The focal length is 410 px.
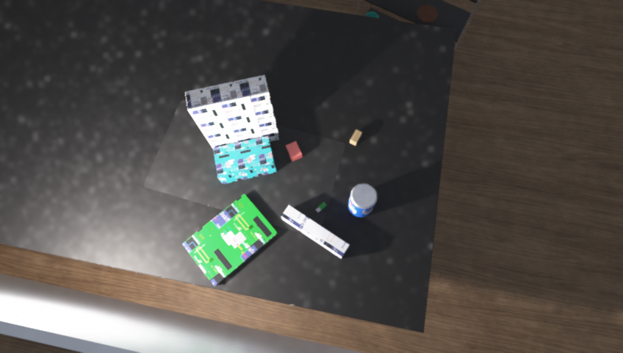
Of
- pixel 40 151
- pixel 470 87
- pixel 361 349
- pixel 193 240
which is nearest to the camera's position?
pixel 193 240

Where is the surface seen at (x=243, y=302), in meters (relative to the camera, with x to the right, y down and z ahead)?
(-0.309, 0.573, 1.862)

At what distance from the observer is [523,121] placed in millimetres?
2115

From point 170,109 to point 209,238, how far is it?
460 mm

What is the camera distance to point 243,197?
4.033 ft

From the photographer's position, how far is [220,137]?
1.196 m

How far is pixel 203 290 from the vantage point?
1.882m

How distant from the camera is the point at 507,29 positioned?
2.294 metres

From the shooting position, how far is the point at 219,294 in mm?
1876

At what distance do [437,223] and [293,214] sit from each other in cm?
102.2

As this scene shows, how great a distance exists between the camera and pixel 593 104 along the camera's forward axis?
2.137 meters

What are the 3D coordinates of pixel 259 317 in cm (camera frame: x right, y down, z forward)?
(-23.3, 63.2, 184.1)

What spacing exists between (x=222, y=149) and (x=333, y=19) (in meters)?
0.624

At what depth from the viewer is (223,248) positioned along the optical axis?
1.182 meters

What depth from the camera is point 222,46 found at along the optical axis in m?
1.421

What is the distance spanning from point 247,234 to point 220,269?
0.401 feet

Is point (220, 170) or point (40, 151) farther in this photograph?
point (40, 151)

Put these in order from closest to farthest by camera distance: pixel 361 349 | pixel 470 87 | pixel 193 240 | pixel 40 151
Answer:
1. pixel 193 240
2. pixel 40 151
3. pixel 361 349
4. pixel 470 87

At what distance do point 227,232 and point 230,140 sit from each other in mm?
273

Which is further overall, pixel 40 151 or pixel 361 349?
pixel 361 349

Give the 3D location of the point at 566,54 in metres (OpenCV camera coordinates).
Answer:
(1.389, -0.663, 2.235)

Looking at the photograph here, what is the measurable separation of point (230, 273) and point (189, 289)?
2.680ft
